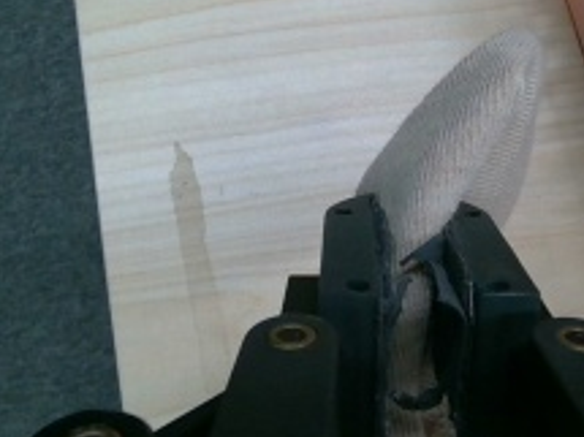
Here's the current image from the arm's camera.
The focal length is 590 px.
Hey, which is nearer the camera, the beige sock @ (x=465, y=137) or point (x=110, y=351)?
The beige sock @ (x=465, y=137)
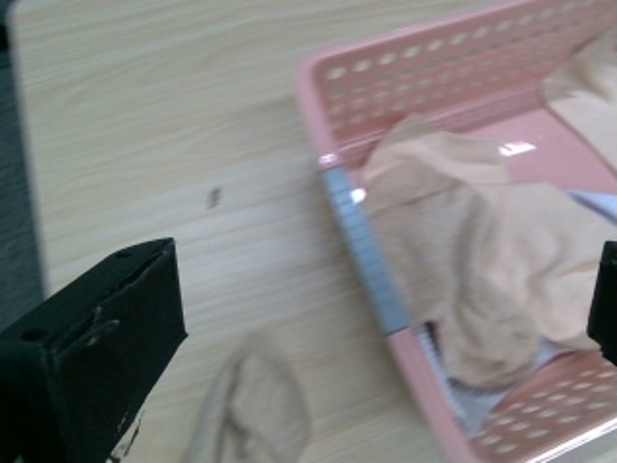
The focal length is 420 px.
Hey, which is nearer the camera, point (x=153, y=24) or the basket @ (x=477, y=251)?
The basket @ (x=477, y=251)
